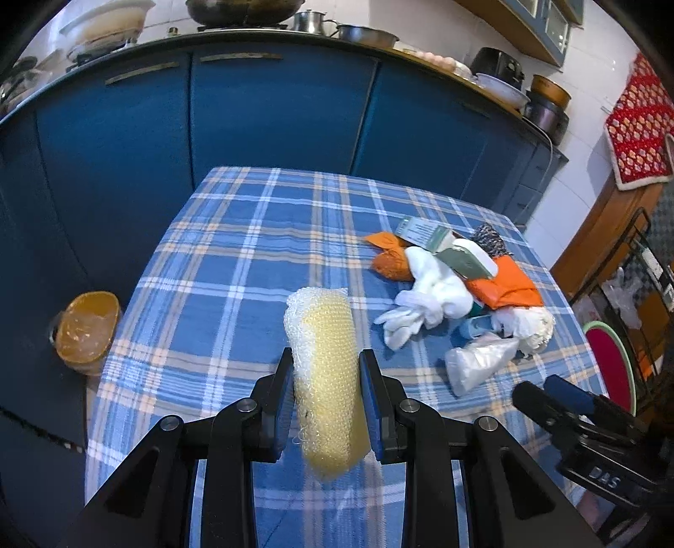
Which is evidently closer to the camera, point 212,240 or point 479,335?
point 479,335

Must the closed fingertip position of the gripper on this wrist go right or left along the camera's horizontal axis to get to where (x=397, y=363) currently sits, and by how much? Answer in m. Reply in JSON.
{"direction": "right", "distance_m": 0.051}

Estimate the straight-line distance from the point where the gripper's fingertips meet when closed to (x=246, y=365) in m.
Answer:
0.071

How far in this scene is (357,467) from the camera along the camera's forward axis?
0.436 ft

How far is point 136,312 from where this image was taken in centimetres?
17.3

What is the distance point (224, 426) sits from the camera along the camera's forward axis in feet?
0.206

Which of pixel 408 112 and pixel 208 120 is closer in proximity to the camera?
pixel 208 120

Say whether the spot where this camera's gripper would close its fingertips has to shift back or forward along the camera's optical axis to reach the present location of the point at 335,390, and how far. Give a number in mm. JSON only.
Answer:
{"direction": "back", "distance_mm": 34}

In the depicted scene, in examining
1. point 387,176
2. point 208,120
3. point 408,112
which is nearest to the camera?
point 208,120

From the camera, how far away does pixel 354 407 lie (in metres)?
0.098

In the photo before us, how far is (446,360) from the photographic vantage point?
178 mm

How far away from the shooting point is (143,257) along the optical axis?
1.772 ft

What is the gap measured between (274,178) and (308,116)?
23.2cm

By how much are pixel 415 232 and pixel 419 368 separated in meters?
0.121

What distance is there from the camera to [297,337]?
0.343ft

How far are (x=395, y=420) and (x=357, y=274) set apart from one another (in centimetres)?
18.0

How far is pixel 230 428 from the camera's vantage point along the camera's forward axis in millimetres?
62

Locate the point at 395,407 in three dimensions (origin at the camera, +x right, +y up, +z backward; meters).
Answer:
(0.021, -0.038, -0.075)

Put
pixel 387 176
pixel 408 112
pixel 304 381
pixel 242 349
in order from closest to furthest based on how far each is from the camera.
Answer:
pixel 304 381 < pixel 242 349 < pixel 408 112 < pixel 387 176

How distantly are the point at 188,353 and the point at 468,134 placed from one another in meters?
0.858

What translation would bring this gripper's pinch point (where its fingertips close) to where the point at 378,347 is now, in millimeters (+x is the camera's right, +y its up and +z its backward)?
(37, -10, -64)

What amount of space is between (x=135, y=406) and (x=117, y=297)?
677 mm

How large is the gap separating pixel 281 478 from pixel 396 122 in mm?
686

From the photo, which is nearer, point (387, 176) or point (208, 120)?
point (208, 120)

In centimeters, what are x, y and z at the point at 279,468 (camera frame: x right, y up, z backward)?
(-3.1, -10.7, -12.6)

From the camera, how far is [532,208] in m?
1.075

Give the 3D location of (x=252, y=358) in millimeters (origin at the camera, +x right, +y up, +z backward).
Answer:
(-55, -49, -172)
